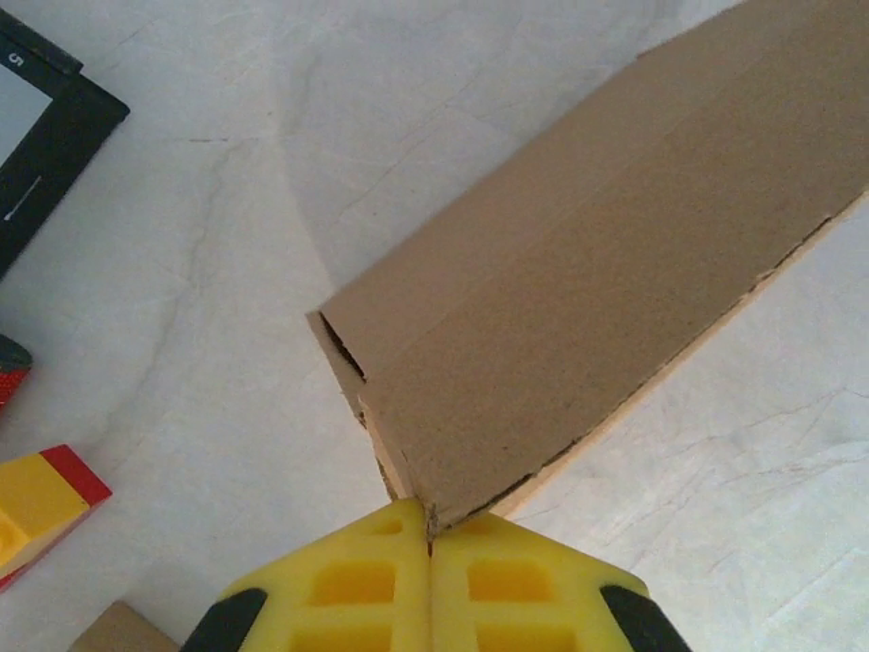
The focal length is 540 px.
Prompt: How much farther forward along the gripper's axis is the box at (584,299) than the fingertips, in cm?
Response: 1.4 cm

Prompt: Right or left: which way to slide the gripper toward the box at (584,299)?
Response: right

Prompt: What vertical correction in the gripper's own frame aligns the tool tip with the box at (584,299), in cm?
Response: up: 3.8 cm

